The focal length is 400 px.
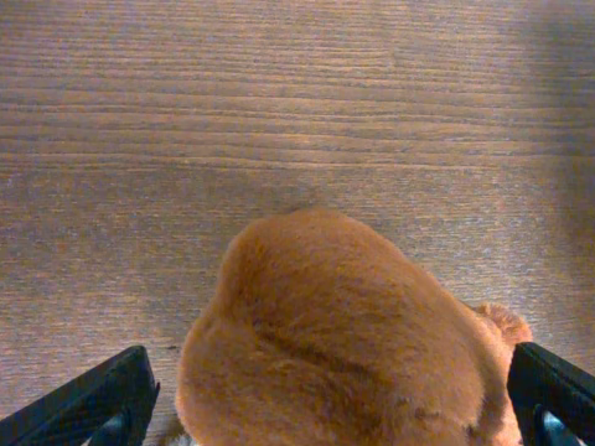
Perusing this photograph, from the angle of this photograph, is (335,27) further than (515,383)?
Yes

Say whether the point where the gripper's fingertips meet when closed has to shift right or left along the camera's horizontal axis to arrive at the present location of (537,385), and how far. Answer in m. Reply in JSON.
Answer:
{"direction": "right", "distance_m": 0.042}

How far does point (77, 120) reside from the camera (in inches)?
7.57

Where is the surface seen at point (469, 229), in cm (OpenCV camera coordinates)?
(8.0, 0.3, 18.0)

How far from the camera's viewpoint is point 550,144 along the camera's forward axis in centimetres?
18.8

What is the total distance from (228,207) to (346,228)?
9.0 centimetres

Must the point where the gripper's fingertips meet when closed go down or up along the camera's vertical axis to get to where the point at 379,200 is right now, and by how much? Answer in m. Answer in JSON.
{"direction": "up", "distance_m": 0.045}

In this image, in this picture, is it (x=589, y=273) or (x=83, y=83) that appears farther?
(x=83, y=83)

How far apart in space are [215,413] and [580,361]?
164 millimetres

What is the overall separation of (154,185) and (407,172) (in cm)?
11.5

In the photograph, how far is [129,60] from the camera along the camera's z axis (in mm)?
198

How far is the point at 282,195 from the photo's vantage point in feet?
0.604

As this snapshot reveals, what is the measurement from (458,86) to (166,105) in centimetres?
14.1

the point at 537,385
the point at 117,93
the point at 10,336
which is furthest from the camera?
the point at 117,93

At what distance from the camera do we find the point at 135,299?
0.176 meters

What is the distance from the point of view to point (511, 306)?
173 mm

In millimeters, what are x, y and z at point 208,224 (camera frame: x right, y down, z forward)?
(-39, 1, 182)

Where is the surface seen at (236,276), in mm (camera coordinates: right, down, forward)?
(-15, 14, 105)

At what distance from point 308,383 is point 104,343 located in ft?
0.393

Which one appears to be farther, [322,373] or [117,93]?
[117,93]

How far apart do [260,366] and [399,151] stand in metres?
0.129

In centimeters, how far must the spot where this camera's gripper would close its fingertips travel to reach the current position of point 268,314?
2.0

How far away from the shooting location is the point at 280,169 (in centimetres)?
18.7

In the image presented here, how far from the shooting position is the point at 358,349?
0.086 m

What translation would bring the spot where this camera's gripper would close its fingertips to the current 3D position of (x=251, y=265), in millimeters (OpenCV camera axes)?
(-20, -23, 9)

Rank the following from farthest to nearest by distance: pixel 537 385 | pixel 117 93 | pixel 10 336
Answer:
pixel 117 93 → pixel 10 336 → pixel 537 385

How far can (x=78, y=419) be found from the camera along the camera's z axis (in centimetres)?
7.2
